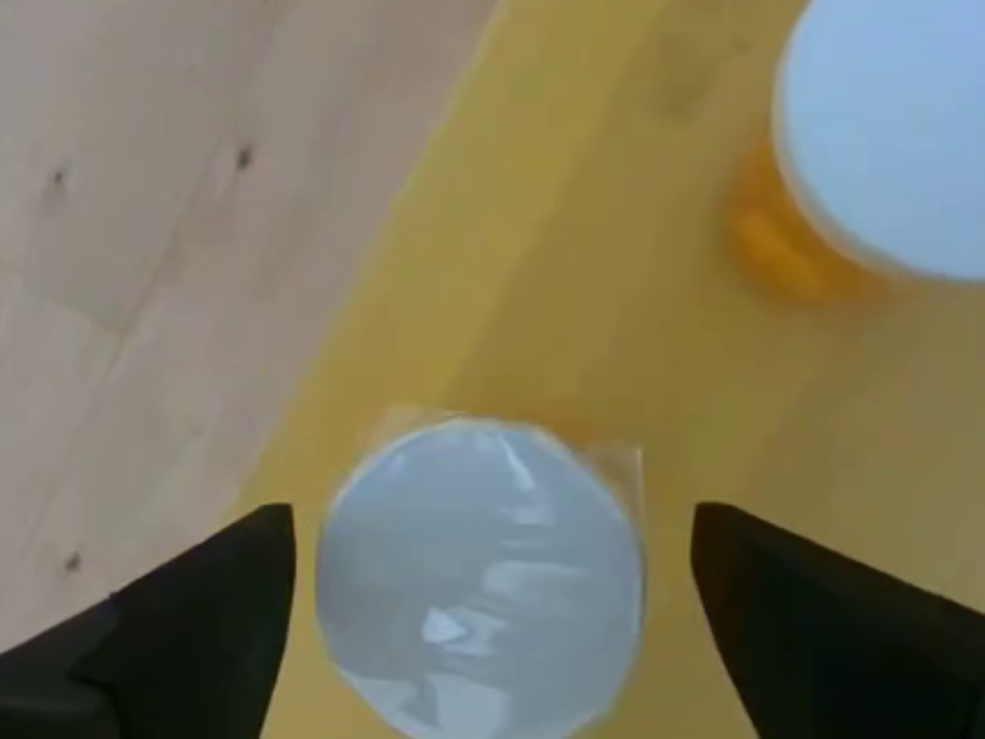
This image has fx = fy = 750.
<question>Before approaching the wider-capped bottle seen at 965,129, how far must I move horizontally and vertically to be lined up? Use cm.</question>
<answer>5.0 to the right and 5.7 up</answer>
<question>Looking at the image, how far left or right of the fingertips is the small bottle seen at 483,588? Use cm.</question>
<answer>0.3 to the left</answer>
